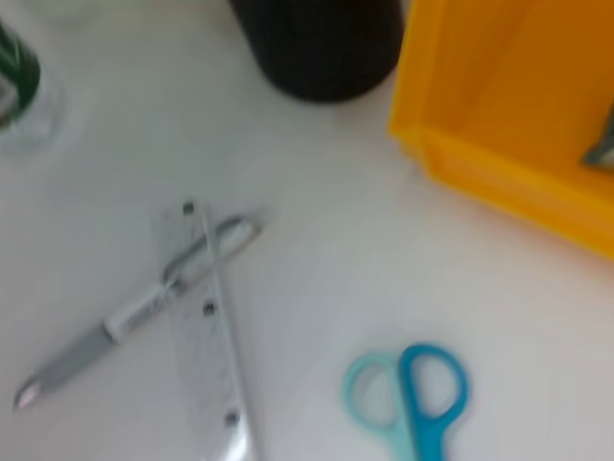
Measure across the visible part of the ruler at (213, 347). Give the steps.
Physical size ≈ 2.8 cm
Endpoints: (176, 355), (235, 343)
Size in the image = √((235 − 176)² + (355 − 343)²) = 60 px
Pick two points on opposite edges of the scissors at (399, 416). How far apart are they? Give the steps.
Physical size ≈ 4.4 cm
Endpoints: (351, 416), (458, 416)
Size in the image = 458 − 351 = 107 px
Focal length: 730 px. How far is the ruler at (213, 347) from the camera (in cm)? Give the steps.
Depth = focal length × physical size ÷ size in the image = 730 × 2.8 ÷ 60 = 34.1 cm
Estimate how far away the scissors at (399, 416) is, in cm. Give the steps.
Depth = focal length × physical size ÷ size in the image = 730 × 4.4 ÷ 107 = 30.0 cm
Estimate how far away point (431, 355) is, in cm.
31.4
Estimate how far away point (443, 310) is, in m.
0.32
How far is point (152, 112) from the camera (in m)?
0.38
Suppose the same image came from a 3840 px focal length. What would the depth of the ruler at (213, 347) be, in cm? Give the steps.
Depth = focal length × physical size ÷ size in the image = 3840 × 2.8 ÷ 60 = 179.2 cm
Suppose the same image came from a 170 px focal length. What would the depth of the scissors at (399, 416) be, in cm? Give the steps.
Depth = focal length × physical size ÷ size in the image = 170 × 4.4 ÷ 107 = 7.0 cm
